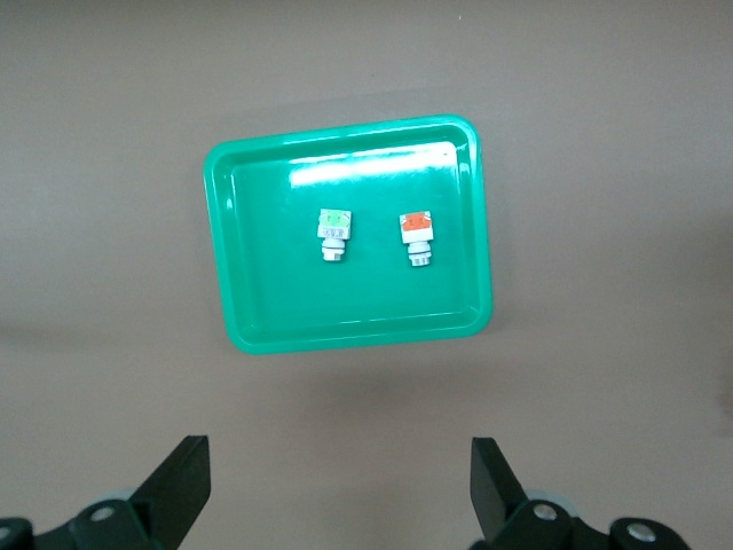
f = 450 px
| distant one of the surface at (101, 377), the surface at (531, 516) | the surface at (101, 377) |
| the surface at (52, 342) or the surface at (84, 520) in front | the surface at (84, 520) |
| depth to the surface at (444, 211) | 22 in |
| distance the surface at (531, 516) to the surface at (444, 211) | 18 in |
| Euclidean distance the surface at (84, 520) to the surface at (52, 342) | 25 in |
